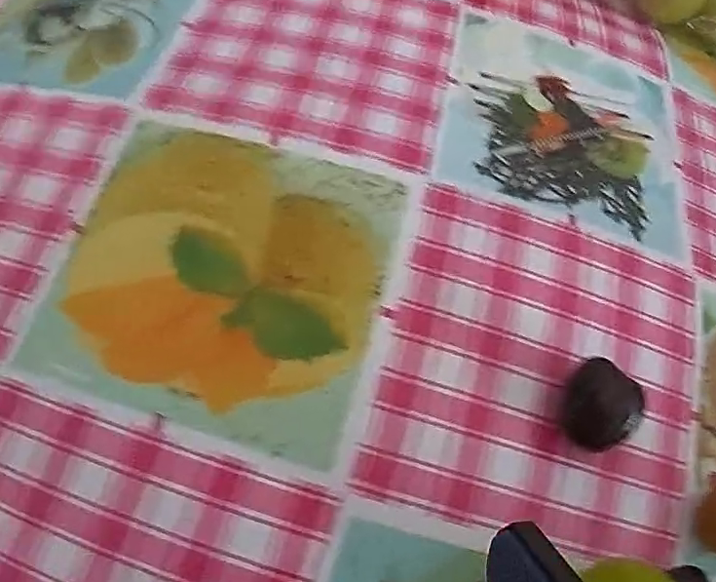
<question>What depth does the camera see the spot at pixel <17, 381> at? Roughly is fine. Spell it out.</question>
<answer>Seven inches.</answer>
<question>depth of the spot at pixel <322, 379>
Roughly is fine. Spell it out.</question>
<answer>Seven inches.</answer>
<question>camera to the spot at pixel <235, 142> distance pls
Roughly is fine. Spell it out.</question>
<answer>Nine inches.</answer>
